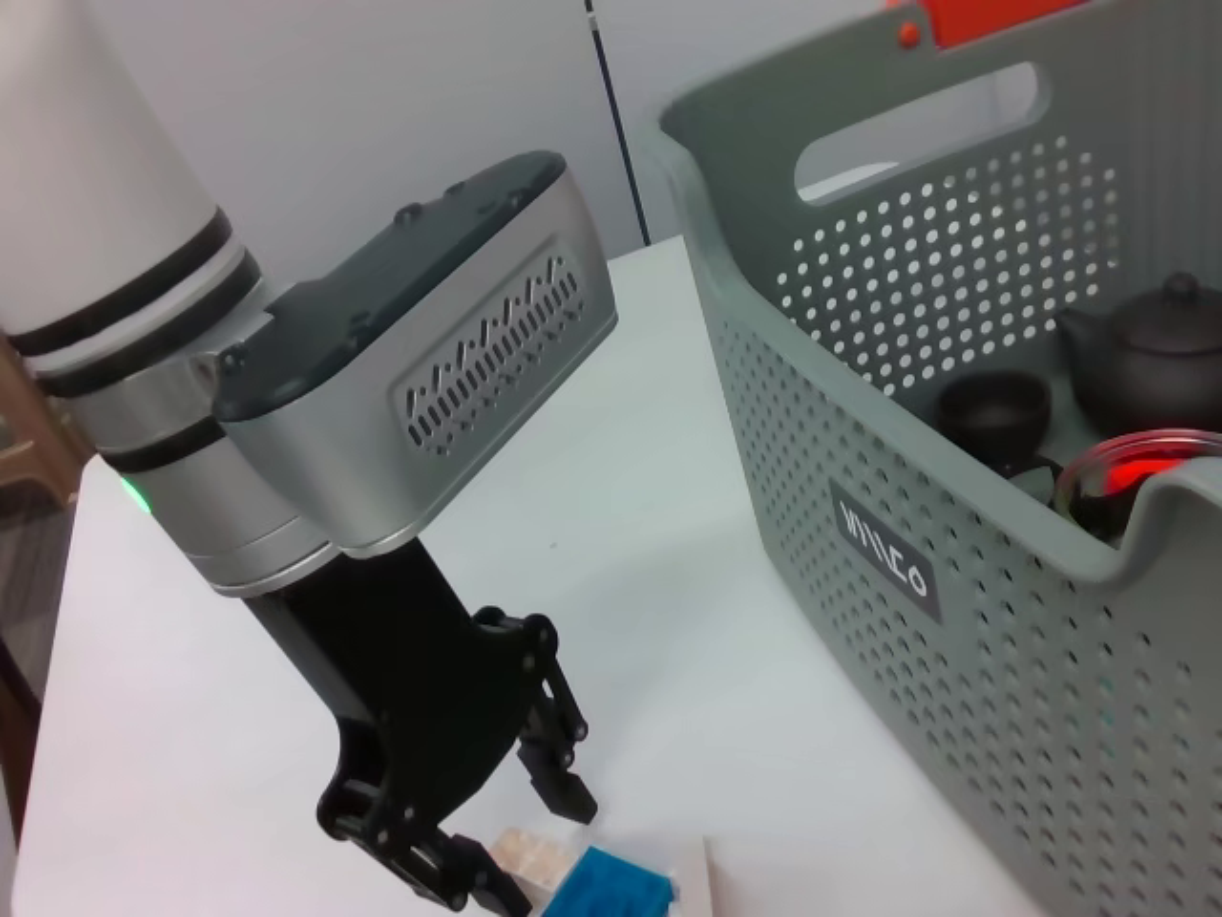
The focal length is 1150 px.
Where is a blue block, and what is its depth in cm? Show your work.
Pixel: (604, 887)
Opposite edges: (564, 882), (669, 882)
Size in the image = 669 − 564 = 105 px
Actual size ≈ 3.3 cm
Depth = focal length × actual size ÷ size in the image = 1150 × 3.3 ÷ 105 = 36.1 cm
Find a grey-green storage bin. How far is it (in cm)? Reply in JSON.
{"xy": [1037, 660], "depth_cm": 26.8}
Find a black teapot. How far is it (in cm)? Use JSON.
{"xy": [1142, 363], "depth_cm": 46.4}
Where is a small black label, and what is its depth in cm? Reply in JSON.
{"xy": [863, 530], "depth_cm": 33.2}
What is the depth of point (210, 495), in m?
0.266
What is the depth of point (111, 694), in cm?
53.0
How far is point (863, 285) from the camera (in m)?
0.484
